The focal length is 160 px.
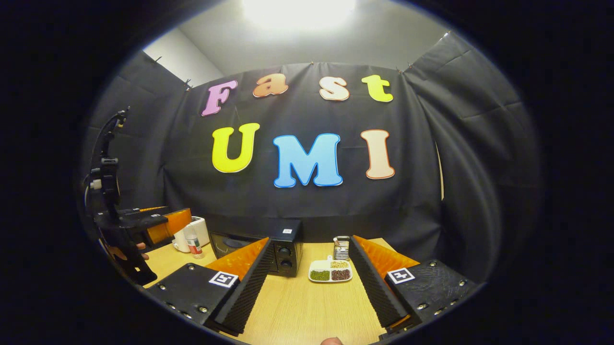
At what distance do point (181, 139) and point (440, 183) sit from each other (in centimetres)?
183.7

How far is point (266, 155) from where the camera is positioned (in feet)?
2.636

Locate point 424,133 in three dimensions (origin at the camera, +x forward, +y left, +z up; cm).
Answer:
(73.2, -72.4, 29.7)

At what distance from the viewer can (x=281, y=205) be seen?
2.566 feet

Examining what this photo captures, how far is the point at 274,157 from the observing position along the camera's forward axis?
2.621 feet

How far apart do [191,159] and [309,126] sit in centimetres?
84.5

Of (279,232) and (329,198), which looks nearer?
(279,232)

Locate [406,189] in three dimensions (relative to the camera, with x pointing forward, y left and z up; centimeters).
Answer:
(74.2, -54.8, -8.5)

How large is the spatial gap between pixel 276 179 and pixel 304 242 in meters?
0.412

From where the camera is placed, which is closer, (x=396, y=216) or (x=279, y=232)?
(x=279, y=232)

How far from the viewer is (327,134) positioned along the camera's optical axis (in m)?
0.787

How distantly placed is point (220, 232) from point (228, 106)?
90.4 cm

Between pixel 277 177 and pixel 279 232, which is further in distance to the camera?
pixel 277 177

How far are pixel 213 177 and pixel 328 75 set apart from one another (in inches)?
41.98

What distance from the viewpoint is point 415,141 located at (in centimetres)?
74.1

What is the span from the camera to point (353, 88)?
2.654 feet

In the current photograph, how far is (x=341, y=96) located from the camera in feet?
2.654

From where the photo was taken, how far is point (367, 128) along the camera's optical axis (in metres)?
0.777

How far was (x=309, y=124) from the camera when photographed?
2.616 ft

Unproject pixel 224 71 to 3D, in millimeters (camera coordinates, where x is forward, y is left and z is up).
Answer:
(1829, 1500, 2127)

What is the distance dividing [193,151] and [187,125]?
28.2 centimetres
